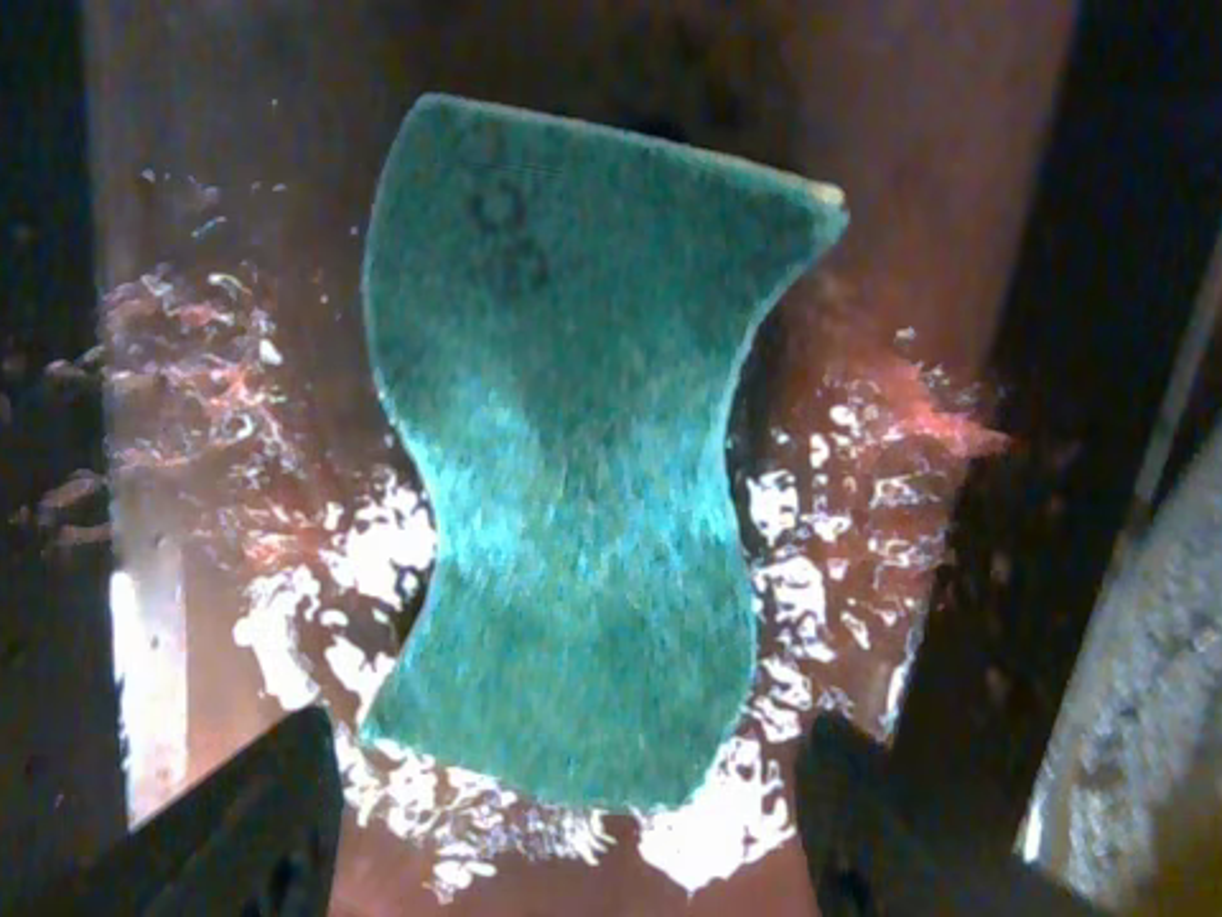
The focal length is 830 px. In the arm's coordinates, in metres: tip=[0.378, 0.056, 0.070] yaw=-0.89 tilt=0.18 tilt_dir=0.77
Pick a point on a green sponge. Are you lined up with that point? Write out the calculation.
Green sponge: pixel (576, 459)
Spot straight below the gripper: (568, 555)
Offset right in the image ~ 0.001 m
Offset up in the image ~ 0.019 m
Image right, in the arm's axes = (cos(yaw), sin(yaw)) = (cos(-0.89), sin(-0.89)) = (0.629, -0.777)
Image up, in the arm's axes = (-sin(yaw), cos(yaw)) = (0.777, 0.629)
Move = offset right * image right + offset up * image up = 0.001 * (0.629, -0.777) + 0.019 * (0.777, 0.629) = (0.015, 0.011) m
Target = tip + move = (0.378, 0.056) + (0.015, 0.011) = (0.393, 0.067) m
Distance to move = sqrt(0.015**2 + 0.011**2) = 0.019 m
Lined up (within 0.02 m)? 0.019 < 0.02, so yes
